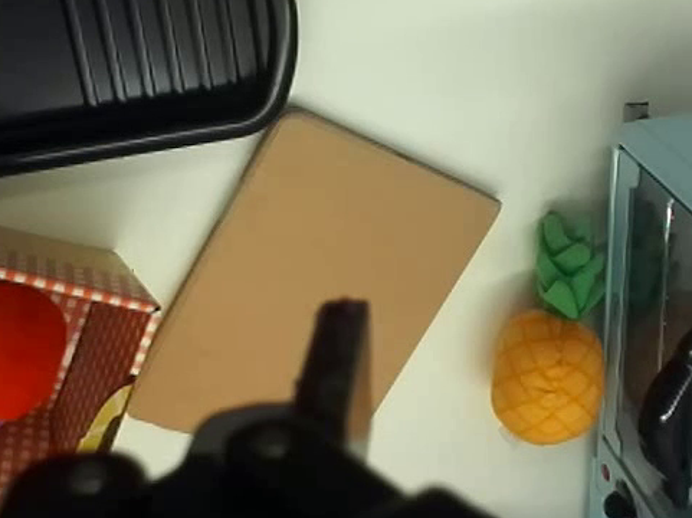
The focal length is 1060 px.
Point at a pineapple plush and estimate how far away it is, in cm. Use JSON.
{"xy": [545, 367], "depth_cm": 74.3}
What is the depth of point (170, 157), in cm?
68.3
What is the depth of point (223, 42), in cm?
65.3
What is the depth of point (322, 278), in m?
0.742
